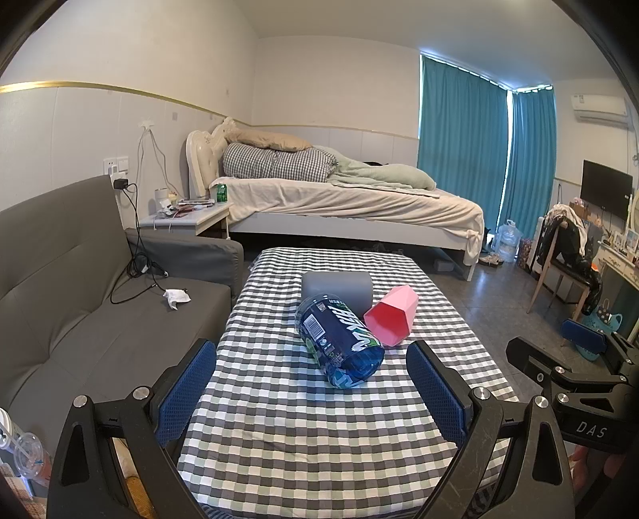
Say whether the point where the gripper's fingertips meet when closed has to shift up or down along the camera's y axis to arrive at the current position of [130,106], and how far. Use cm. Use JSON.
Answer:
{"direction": "up", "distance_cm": 84.7}

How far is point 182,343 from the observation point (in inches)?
21.79

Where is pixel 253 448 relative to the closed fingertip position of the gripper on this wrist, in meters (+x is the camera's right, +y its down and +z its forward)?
(-0.051, 0.124, 0.047)

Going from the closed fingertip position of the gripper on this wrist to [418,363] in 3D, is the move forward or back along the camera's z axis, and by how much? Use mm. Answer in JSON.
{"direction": "back", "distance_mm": 35}

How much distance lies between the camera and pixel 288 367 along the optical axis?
27.6cm

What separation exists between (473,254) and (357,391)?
168.5cm

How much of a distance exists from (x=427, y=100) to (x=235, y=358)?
3.407 metres

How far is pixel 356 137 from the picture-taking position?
2.538 m

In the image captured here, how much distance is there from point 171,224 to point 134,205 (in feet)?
0.826

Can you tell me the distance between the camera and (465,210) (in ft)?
4.614

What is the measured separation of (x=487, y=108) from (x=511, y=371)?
11.131ft

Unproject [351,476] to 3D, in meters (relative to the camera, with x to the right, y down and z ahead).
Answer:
(0.034, 0.174, 0.155)

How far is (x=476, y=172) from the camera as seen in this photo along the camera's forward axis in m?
2.575

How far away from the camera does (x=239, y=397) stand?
0.229 m

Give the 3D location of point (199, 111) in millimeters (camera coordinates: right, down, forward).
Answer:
(-821, -1198, 1392)

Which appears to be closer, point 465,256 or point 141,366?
point 141,366

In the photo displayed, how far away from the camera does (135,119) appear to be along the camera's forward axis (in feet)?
2.658

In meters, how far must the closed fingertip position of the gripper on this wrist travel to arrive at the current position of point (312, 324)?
0.141

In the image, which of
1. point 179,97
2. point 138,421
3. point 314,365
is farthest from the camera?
point 179,97

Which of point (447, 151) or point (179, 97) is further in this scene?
point (447, 151)

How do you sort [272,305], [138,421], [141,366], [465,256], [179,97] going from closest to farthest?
[138,421] → [272,305] → [141,366] → [179,97] → [465,256]

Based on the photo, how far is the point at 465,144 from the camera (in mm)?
2447

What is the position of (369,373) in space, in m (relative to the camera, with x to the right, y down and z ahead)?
(0.065, 0.112, 0.252)

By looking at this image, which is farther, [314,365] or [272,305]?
[272,305]

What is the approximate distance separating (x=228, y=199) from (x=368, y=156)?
1.891 metres

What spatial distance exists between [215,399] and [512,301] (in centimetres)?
198.3

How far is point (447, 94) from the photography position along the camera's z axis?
7.158 feet
